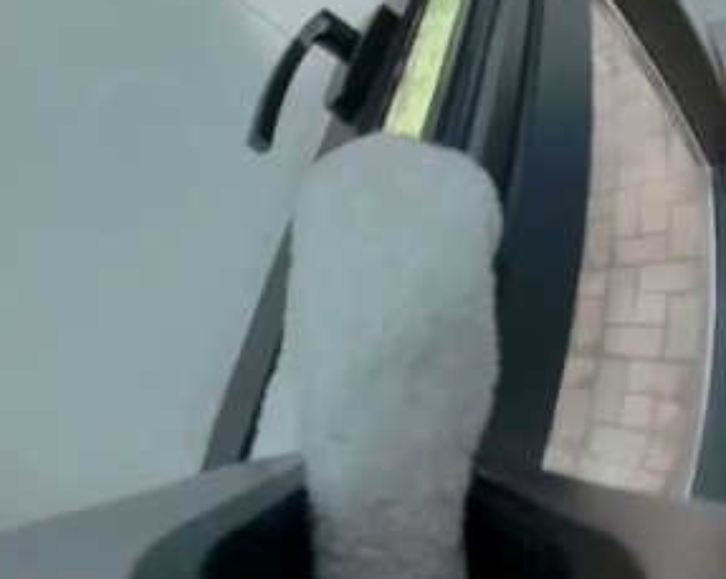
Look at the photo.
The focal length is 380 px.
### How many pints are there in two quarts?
There are four pints in two quarts.

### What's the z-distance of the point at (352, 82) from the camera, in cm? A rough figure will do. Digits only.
24

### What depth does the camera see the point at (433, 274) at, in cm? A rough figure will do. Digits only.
9

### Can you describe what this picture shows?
A gripper holds a pale, fuzzy object in front of a dark frame, with a handle above it and paving visible through glass on the right.

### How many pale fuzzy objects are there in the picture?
Just one

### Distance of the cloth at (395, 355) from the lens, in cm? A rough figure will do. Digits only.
9

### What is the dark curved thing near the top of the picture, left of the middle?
A handle

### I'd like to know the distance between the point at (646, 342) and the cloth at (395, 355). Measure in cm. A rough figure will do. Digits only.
112

